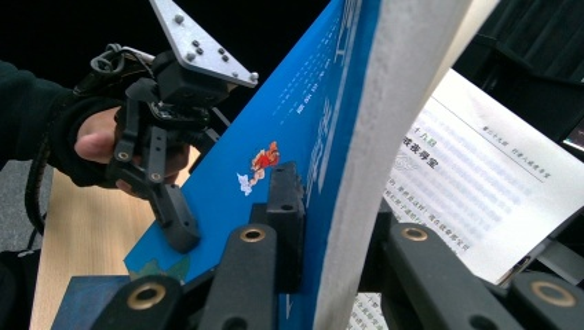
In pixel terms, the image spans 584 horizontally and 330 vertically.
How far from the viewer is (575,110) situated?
56.36 inches

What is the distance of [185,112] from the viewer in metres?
0.218

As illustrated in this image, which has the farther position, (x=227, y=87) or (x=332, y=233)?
(x=227, y=87)

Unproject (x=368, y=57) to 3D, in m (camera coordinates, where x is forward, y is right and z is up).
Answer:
(0.047, 0.012, 0.017)

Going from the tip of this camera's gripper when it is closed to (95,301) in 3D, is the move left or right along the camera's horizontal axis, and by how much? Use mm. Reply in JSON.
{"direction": "left", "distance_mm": 143}

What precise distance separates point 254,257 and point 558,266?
210.2 cm

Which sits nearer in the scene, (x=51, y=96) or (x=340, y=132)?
(x=340, y=132)

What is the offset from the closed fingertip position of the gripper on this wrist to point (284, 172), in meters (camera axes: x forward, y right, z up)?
(-0.005, -0.011, 0.004)

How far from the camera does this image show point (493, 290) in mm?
61

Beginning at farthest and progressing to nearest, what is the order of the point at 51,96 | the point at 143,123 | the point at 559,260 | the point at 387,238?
the point at 559,260 → the point at 51,96 → the point at 143,123 → the point at 387,238

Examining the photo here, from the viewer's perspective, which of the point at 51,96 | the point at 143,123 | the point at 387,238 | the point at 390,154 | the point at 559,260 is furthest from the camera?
the point at 559,260

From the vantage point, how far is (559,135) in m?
1.420

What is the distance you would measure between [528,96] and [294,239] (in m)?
2.150

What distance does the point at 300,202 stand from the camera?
85 millimetres

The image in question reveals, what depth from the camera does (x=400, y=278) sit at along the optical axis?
0.063 metres

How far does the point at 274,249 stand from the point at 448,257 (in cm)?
3.7

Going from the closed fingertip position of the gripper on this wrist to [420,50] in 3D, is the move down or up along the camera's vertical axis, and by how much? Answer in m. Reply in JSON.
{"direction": "up", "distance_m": 0.024}

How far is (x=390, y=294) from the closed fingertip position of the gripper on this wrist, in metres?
0.050

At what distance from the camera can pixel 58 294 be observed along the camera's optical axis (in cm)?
26.2

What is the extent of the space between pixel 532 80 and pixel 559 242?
36.62 inches

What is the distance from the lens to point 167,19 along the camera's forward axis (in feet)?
0.610

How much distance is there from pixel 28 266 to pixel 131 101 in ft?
0.812

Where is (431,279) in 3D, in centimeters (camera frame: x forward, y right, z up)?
(5.6, 2.7, -2.2)

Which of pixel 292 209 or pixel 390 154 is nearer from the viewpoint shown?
pixel 390 154

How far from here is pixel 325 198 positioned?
65 millimetres

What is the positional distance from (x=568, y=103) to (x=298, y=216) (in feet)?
6.534

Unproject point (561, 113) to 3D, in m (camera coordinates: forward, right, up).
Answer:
(1.474, 1.338, 0.255)
